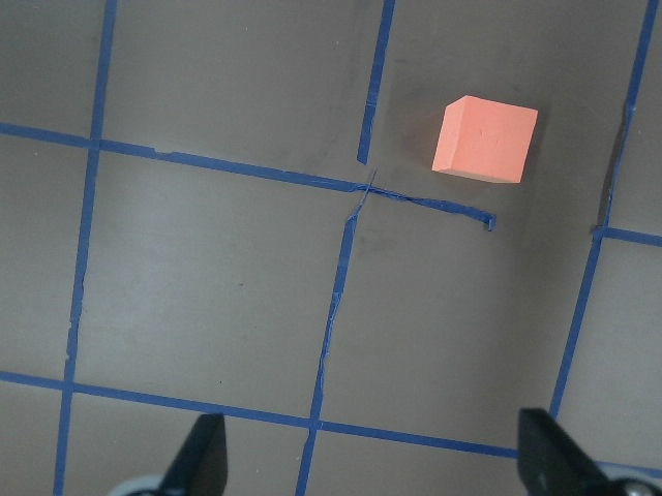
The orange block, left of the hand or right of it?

right

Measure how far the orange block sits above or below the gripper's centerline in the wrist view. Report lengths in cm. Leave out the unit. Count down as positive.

-12.1

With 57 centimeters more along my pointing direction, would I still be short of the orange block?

no

